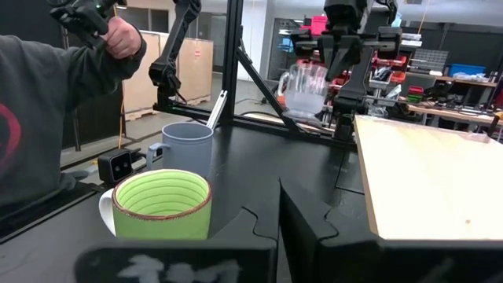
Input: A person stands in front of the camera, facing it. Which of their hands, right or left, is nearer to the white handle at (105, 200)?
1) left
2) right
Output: 2
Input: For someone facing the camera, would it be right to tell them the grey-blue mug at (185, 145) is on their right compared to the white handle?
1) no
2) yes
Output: 1
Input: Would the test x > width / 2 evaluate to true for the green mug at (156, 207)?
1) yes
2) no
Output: 2
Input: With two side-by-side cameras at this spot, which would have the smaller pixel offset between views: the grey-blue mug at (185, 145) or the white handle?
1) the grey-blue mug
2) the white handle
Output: 1
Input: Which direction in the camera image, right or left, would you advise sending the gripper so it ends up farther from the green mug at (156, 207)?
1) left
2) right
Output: 2
